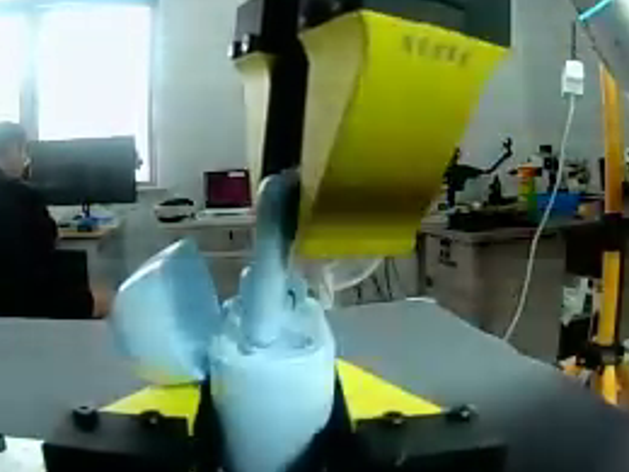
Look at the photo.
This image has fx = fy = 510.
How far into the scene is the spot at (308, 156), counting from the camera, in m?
It's 0.074m away.
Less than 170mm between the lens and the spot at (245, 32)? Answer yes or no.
yes
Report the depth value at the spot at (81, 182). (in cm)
Approximately 224.2cm.
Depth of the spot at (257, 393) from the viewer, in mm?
It's 89mm away.
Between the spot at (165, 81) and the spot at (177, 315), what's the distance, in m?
I'd say 2.708m.
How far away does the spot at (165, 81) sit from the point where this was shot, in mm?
Roughly 2559mm from the viewpoint.
